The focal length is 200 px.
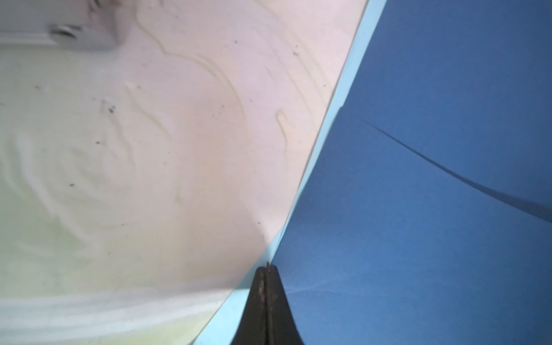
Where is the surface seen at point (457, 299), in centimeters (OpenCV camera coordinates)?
(12.1, 7.9, 13.8)

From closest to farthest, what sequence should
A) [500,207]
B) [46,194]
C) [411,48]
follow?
[46,194] < [411,48] < [500,207]

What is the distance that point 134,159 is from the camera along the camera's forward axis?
0.074 m

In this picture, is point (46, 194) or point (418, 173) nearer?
point (46, 194)

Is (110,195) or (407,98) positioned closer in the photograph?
(110,195)

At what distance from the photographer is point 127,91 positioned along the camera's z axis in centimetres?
7.0

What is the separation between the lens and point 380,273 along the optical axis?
117 millimetres

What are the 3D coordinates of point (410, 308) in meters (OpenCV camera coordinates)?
(0.083, 0.079, 0.127)

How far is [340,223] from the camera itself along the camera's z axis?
0.349 feet

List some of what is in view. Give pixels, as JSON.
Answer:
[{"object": "light blue paper", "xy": [234, 319]}]

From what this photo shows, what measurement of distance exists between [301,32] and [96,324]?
14.3 centimetres

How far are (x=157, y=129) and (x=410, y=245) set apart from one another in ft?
0.470

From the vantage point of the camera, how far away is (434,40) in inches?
4.09

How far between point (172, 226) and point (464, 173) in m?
0.162

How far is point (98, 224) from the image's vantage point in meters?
0.074

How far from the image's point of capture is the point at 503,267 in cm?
14.7

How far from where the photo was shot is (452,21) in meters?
0.105

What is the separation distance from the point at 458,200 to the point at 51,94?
0.200 meters
